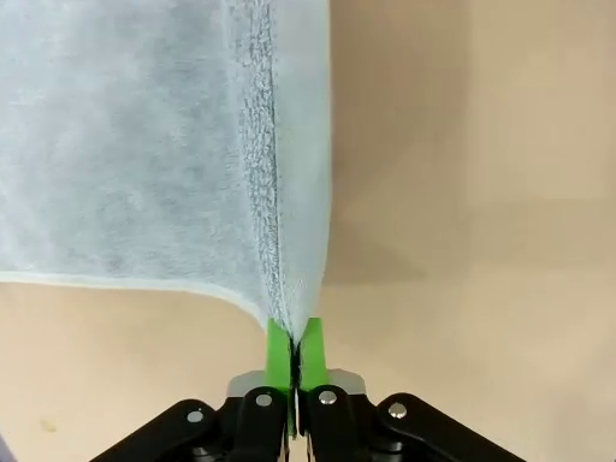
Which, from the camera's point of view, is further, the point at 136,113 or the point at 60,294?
the point at 60,294

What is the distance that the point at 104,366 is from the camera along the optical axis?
0.280 metres

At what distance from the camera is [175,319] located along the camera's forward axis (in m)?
0.252

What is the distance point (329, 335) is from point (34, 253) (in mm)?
200

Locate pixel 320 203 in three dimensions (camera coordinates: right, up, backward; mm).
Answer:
(4, 9, -146)

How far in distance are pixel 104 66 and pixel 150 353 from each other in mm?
179

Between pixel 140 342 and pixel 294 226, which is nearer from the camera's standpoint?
pixel 294 226

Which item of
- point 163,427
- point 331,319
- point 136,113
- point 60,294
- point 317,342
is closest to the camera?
point 163,427

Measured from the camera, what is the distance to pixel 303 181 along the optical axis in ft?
0.475

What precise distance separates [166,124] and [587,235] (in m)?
0.225

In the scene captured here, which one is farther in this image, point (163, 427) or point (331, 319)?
point (331, 319)

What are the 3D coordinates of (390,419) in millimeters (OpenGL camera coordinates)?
(20, -46, -98)

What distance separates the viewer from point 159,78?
0.200 meters

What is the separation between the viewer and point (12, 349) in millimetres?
297

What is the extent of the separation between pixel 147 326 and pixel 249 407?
0.181 metres

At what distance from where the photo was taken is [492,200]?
0.652 feet

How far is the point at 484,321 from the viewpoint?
0.222 m

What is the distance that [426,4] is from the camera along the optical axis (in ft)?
0.561

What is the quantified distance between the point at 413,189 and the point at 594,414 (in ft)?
0.686

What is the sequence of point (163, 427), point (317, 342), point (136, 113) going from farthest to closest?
point (136, 113), point (317, 342), point (163, 427)

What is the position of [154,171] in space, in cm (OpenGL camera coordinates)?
(-8.1, 3.1, -21.9)

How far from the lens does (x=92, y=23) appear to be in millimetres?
193

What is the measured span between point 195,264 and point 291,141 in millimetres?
119
